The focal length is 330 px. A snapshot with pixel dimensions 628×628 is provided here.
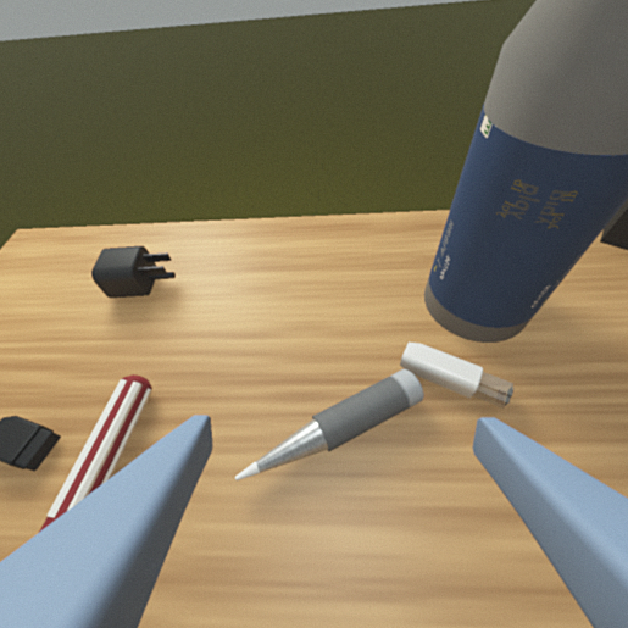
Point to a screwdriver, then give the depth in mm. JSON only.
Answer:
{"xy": [104, 444], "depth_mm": 149}

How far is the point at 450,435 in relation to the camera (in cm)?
15.9

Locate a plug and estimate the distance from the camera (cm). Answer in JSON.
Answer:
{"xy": [456, 374], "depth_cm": 16.3}

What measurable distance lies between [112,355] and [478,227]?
21.0 centimetres

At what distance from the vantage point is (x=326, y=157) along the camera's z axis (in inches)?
66.40

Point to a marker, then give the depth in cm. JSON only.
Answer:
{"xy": [344, 421], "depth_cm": 14.8}

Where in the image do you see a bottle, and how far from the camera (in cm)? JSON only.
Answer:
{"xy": [548, 155], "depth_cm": 10.9}

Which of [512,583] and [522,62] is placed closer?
[522,62]

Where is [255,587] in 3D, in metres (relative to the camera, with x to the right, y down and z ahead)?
(-0.023, 0.108, 0.128)

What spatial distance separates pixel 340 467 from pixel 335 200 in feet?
4.69

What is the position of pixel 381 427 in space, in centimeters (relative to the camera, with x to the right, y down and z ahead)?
(3.3, 5.6, 16.3)

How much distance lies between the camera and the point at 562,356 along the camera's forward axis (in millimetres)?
181

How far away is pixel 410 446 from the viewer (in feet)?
0.51

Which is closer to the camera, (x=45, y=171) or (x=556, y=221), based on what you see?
(x=556, y=221)

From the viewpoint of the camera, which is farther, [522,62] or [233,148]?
[233,148]

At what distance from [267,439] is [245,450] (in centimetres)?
1.2

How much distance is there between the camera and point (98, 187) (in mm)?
1649

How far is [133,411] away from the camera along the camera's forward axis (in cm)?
16.3

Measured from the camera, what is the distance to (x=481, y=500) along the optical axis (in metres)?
0.14

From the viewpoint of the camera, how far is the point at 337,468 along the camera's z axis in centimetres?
15.2

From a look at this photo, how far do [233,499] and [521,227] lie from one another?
167 millimetres
